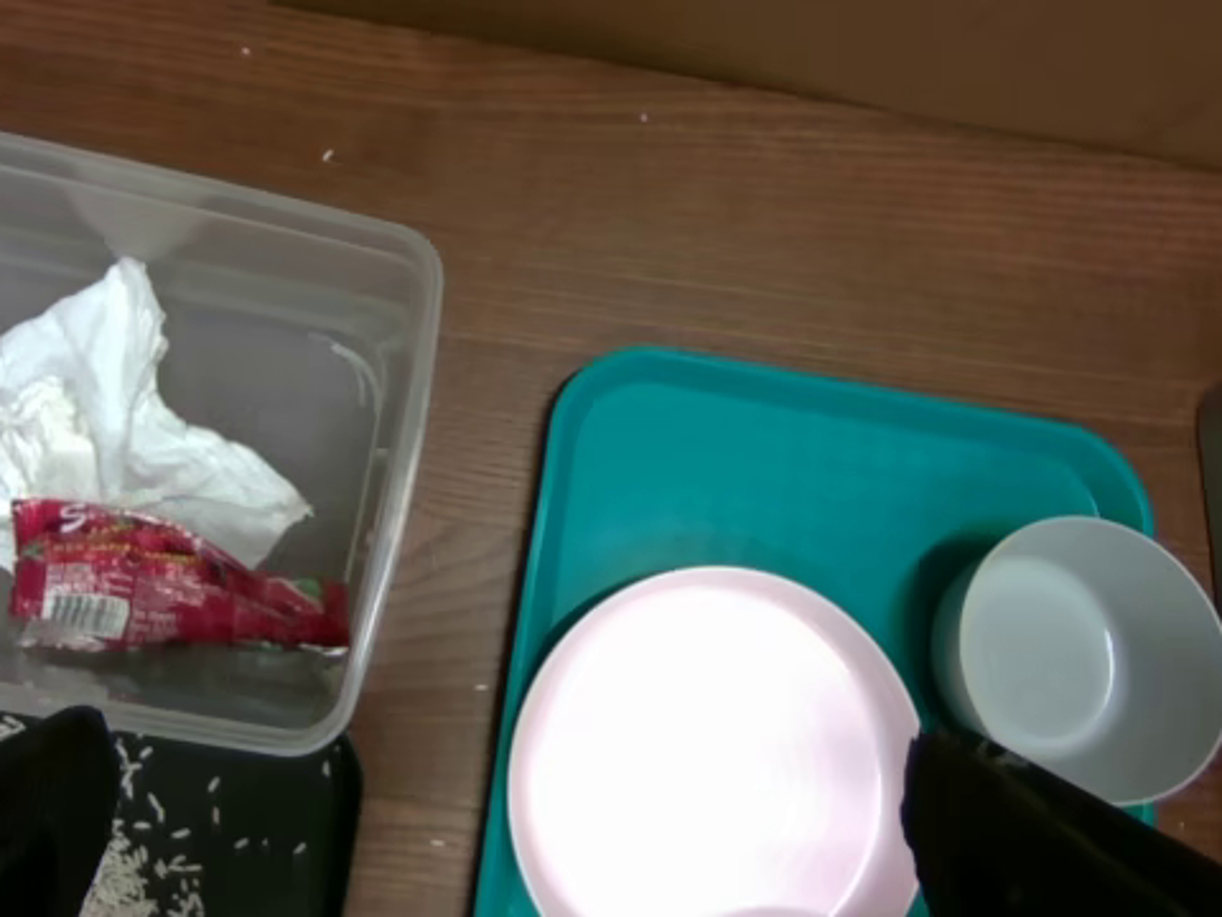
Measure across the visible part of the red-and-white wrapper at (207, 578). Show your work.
True size ≈ 12.3 cm
Opposite edges: (17, 574), (335, 582)
Size in pixels = √((335 - 17)² + (582 - 574)²) = 318 px
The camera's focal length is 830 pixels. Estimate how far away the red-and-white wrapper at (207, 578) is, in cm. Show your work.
Depth = focal length × true size / size in pixels = 830 × 12.3 / 318 = 32.1 cm
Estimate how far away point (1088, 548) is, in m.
0.384
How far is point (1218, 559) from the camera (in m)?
0.416
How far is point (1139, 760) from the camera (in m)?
0.357
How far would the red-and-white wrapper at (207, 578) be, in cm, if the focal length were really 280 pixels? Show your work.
Depth = focal length × true size / size in pixels = 280 × 12.3 / 318 = 10.8 cm
